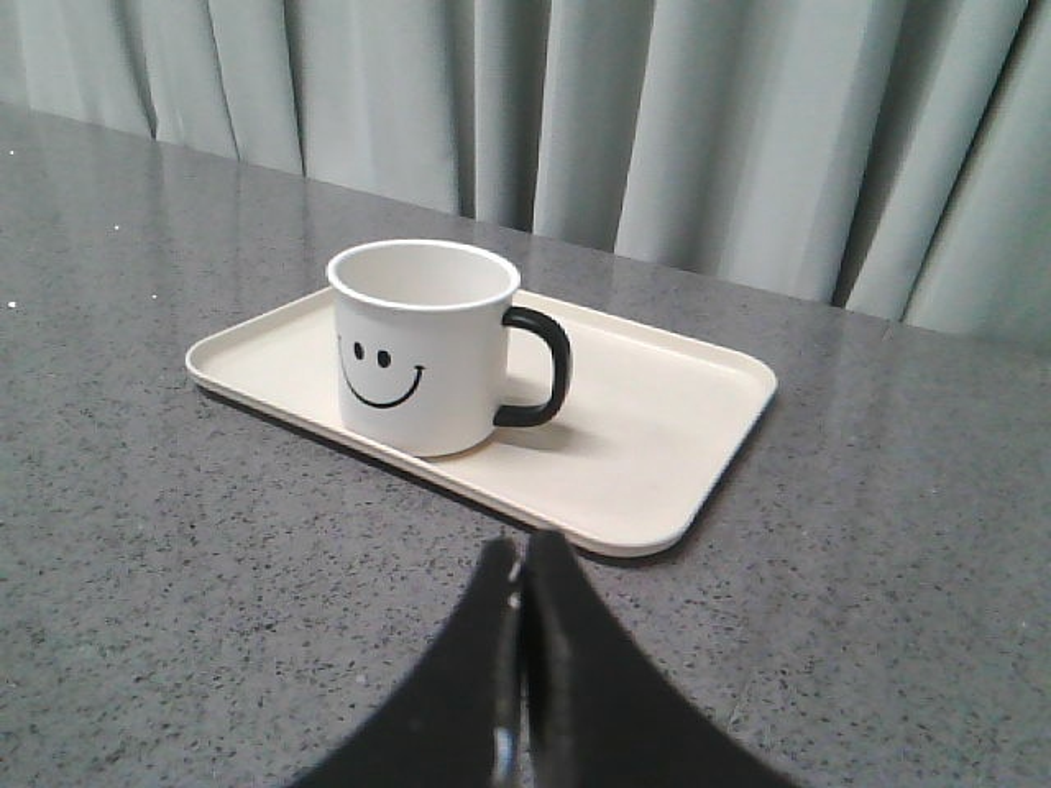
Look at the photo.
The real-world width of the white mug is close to 10.8 cm.
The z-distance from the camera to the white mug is 35.8 cm.
